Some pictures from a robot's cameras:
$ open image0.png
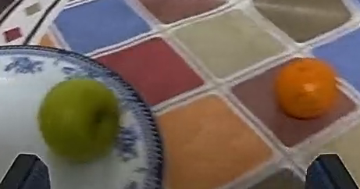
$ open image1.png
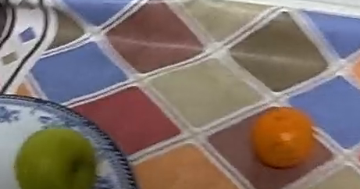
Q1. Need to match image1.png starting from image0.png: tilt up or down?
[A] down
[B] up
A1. B

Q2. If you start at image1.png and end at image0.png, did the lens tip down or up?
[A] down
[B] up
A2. A

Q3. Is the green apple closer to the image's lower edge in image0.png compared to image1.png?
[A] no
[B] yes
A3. A

